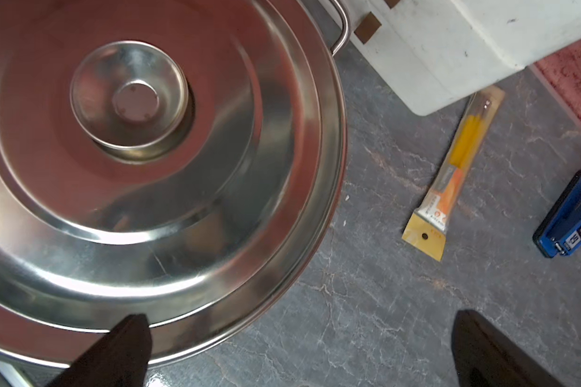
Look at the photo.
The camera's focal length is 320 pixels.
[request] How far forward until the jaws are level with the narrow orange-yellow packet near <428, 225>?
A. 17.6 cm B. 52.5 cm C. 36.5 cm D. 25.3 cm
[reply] D. 25.3 cm
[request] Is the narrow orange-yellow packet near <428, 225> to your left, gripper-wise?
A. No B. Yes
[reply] A. No
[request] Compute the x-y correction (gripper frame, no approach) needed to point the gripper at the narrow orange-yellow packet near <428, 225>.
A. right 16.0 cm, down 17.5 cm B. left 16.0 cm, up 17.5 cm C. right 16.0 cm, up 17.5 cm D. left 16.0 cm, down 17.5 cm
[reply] A. right 16.0 cm, down 17.5 cm
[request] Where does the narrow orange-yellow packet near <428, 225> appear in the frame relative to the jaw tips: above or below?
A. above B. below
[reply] A. above
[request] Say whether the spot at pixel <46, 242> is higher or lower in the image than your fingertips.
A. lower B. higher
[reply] B. higher
